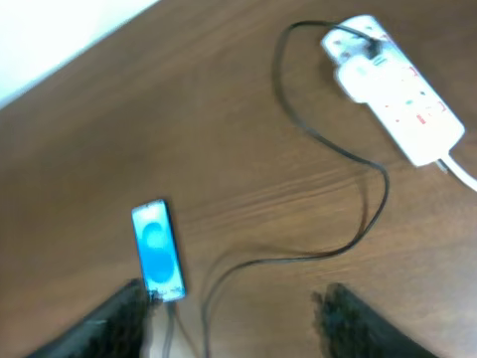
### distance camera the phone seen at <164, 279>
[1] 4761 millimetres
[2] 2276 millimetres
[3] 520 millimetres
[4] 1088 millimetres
[3]

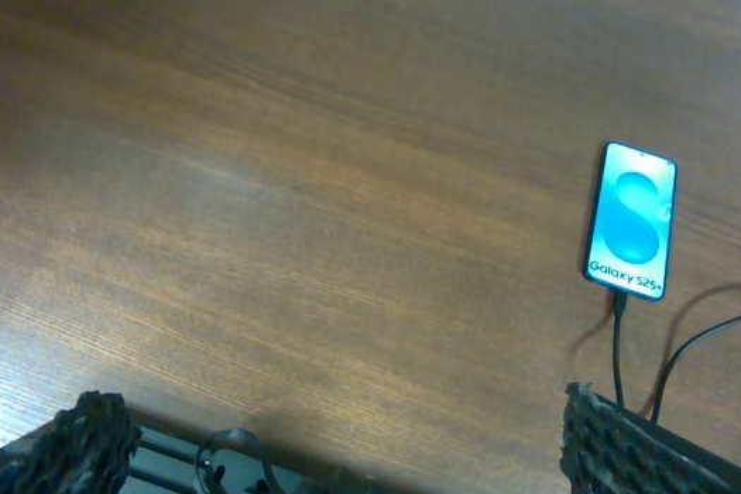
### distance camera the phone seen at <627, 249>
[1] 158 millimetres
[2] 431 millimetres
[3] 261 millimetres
[2]

